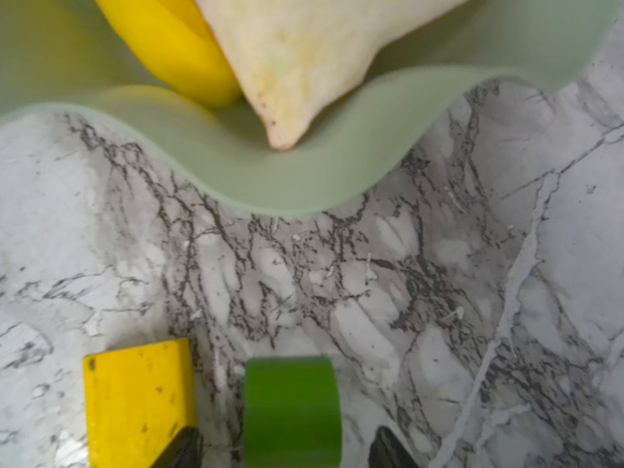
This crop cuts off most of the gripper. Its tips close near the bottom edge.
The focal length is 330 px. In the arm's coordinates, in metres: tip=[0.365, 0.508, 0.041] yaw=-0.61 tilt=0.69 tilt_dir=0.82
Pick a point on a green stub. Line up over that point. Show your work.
Green stub: pixel (290, 391)
Spot straight below the gripper: (288, 447)
Offset right in the picture: about 0.001 m
Offset up in the picture: about 0.015 m
Picture right, in the arm's axes = (cos(yaw), sin(yaw)) = (cos(-0.61), sin(-0.61)) = (0.820, -0.573)
Picture up, in the arm's axes = (-sin(yaw), cos(yaw)) = (0.573, 0.820)
Move = offset right * picture right + offset up * picture up = 0.001 * (0.820, -0.573) + 0.015 * (0.573, 0.820) = (0.009, 0.012) m
New position = tip + move = (0.365, 0.508) + (0.009, 0.012) = (0.374, 0.520) m
Distance to move = sqrt(0.009^2 + 0.012^2) = 0.015 m
Lined up to begin with (within 0.02 m)? 0.015 < 0.02, so yes
